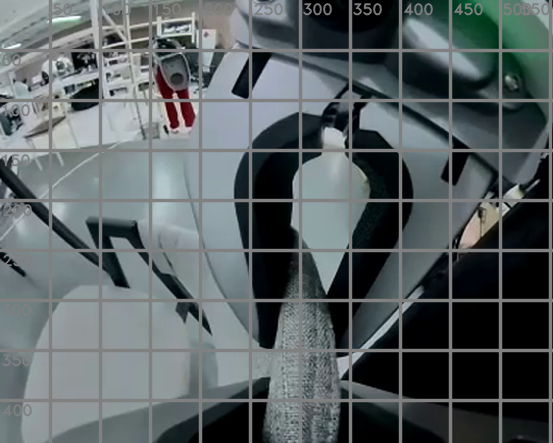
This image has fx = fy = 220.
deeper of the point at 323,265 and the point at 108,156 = the point at 108,156
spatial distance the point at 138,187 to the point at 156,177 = 17 cm
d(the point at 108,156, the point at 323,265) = 227 cm
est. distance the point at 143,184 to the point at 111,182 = 31 cm
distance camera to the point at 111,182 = 162 cm
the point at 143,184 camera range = 162 cm
